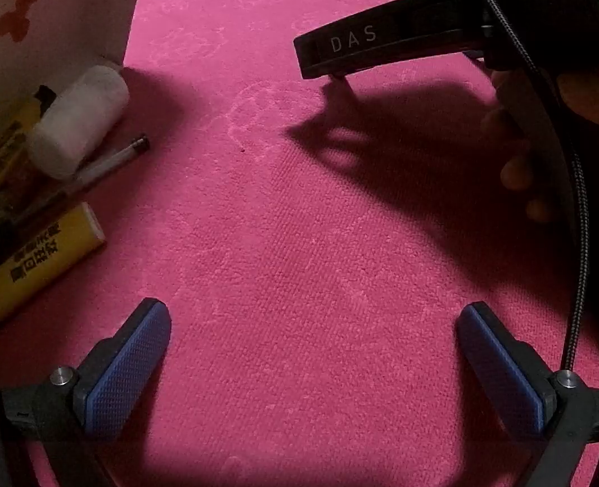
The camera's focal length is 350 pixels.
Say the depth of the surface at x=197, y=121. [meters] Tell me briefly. About 0.172 meters from the camera.
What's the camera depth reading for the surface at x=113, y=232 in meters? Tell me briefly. The depth is 0.137 meters.
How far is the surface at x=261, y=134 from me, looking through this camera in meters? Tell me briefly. Its depth is about 0.164 meters.
